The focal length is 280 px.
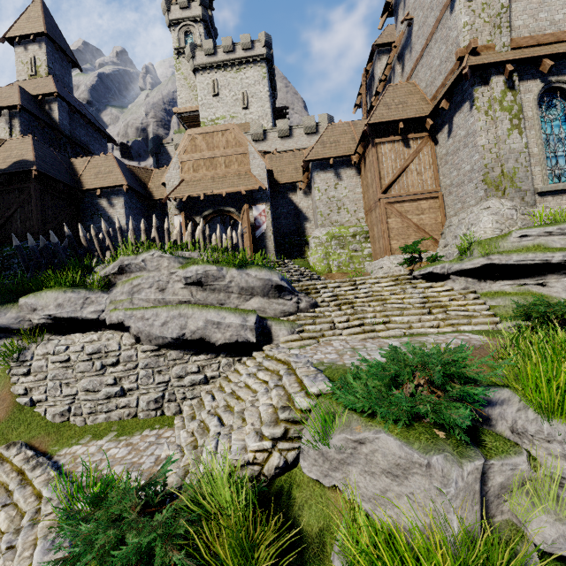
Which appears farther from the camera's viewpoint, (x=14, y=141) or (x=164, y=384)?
(x=14, y=141)

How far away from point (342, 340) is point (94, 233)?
35.9 ft

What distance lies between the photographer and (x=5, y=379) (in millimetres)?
8875

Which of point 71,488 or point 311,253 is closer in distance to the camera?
point 71,488

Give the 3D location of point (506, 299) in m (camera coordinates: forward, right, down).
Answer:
(9.38, 7.40, 0.54)

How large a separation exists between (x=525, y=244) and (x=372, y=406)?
971cm

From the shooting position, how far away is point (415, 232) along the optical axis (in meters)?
14.0

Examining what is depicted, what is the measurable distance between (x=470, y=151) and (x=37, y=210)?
69.1 feet

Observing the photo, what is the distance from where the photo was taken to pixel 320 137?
1814cm

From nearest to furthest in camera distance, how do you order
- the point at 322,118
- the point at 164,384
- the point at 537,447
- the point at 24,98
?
the point at 537,447, the point at 164,384, the point at 24,98, the point at 322,118

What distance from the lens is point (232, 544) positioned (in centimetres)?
306

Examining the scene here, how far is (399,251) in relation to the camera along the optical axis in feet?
41.4

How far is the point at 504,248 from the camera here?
971cm

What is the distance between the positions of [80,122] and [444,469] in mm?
32468

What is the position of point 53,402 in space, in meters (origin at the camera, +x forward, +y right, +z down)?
(8.64, -7.01, 3.66)

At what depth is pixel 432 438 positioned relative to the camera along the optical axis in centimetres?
315

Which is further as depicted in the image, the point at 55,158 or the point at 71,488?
the point at 55,158

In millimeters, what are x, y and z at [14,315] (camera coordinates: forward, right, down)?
(9094, -8625, 1037)

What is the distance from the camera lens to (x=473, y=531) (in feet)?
8.09

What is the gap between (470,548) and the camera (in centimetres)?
258

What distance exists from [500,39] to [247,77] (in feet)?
117

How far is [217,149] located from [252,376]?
15191mm

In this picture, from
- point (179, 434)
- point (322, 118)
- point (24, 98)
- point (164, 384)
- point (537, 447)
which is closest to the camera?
point (537, 447)
